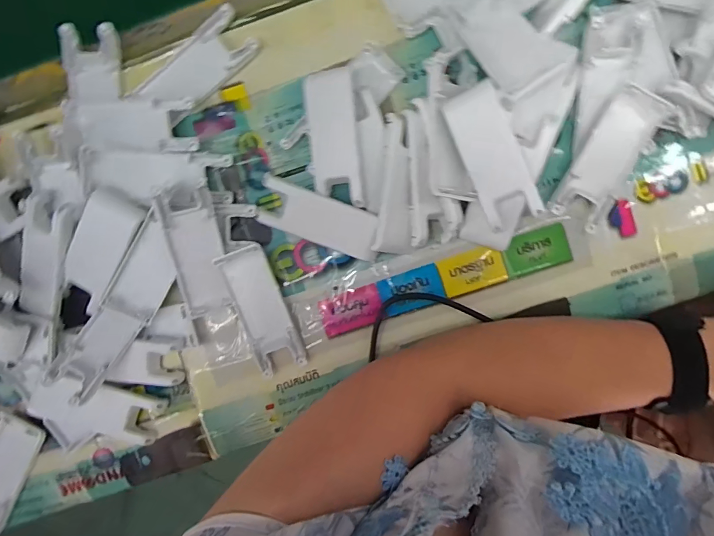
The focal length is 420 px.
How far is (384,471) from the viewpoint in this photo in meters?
0.245

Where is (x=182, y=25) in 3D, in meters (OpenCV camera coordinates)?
(-0.145, -0.200, 0.352)

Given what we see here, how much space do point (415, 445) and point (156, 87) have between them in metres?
0.330

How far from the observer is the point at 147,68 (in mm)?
337

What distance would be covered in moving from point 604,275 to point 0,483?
0.552 m

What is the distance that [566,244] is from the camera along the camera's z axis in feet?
1.125

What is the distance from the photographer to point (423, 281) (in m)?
0.349

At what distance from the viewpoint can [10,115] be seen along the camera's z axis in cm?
35.0

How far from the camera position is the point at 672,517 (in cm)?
19.7

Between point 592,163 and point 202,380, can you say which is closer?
point 592,163

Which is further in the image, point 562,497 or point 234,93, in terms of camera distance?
point 234,93

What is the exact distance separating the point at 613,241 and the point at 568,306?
0.205 ft

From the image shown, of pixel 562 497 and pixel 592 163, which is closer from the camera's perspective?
pixel 562 497

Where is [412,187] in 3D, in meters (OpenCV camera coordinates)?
(0.042, -0.061, 0.323)

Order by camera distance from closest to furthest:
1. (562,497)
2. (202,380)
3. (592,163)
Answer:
1. (562,497)
2. (592,163)
3. (202,380)

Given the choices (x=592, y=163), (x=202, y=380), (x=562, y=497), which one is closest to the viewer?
(x=562, y=497)

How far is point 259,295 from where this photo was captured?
0.339 m

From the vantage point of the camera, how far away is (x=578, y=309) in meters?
0.345

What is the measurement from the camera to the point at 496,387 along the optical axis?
10.89 inches

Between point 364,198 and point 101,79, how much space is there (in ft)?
0.745

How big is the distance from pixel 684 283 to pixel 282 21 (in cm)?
38.0

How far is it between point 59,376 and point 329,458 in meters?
0.236

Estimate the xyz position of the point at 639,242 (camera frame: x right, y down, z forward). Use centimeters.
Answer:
(22.6, -2.0, 33.9)
